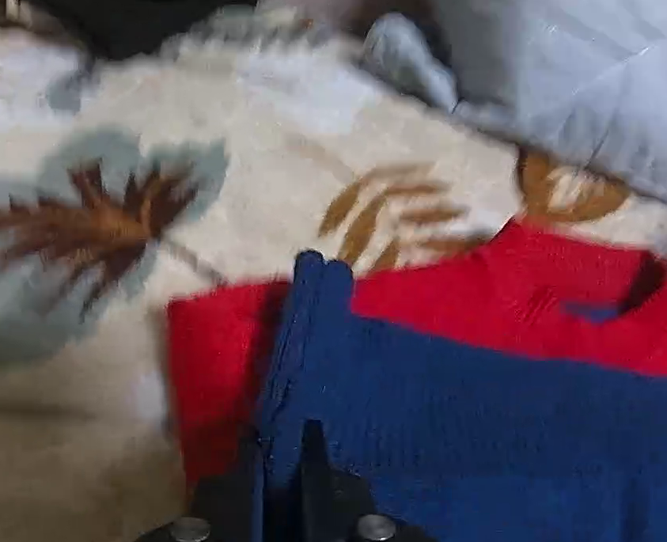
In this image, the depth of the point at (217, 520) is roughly 3.1 in.
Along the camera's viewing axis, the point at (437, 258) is 9.2 in out.
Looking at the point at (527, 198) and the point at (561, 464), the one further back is the point at (527, 198).
